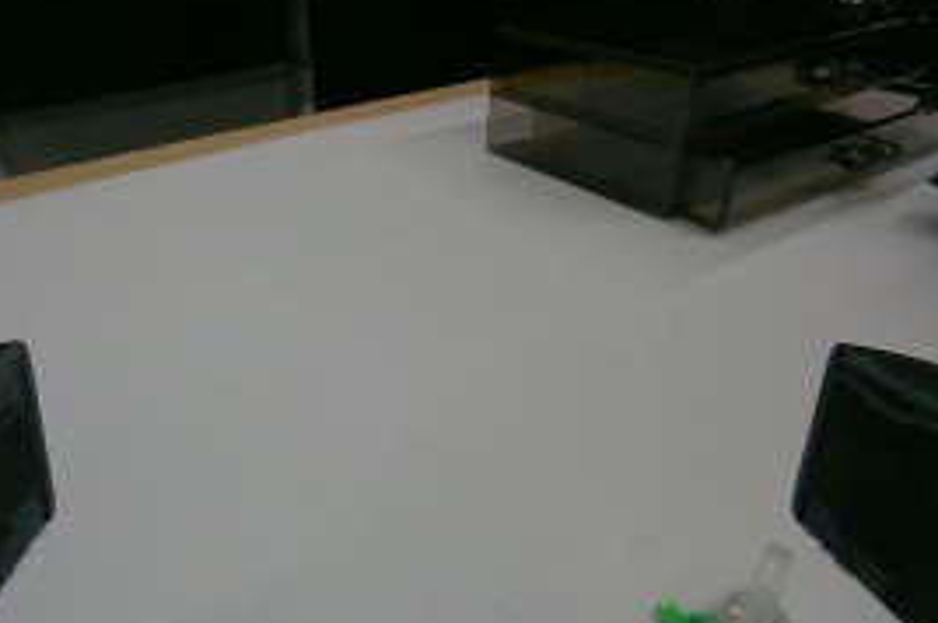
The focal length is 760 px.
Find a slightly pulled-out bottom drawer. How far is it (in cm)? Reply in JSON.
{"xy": [715, 180], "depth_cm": 35.8}
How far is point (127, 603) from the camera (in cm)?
18.2
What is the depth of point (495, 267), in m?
0.332
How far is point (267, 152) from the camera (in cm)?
47.2
